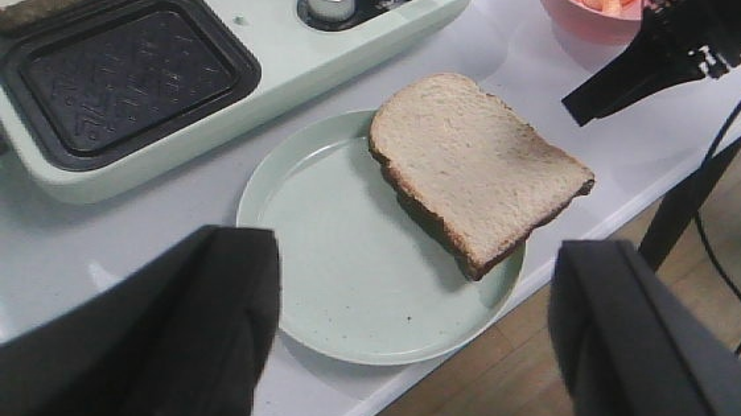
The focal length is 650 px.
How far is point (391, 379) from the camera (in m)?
0.37
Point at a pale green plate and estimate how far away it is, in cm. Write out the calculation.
Position in the image: (374, 291)
Edges: (263, 162), (464, 344)
Size in pixels = √((464 − 263)² + (344 − 162)²) = 271 px
Physical size ≈ 17.4 cm
Distance from the camera = focal length × physical size ÷ size in pixels = 650 × 17.4 ÷ 271 = 41.7 cm
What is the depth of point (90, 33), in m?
0.44
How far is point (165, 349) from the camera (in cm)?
8.2
